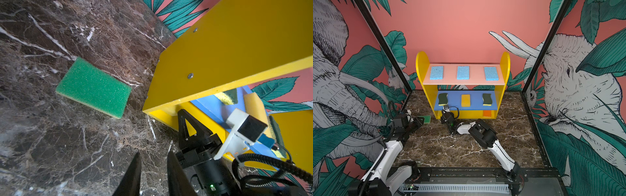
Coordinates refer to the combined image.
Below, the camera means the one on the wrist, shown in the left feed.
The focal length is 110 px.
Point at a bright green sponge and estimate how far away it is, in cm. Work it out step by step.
Location: (94, 87)
Opposite edges: (87, 105), (102, 71)
Size in the image = sqrt((102 - 87)^2 + (105 - 71)^2) = 37 px
Real size: about 6.8 cm
Depth = focal length * real size / size in the image = 110 * 6.8 / 37 = 20.2 cm
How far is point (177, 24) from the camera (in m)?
0.454
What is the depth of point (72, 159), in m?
0.176
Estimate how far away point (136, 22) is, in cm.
34.2
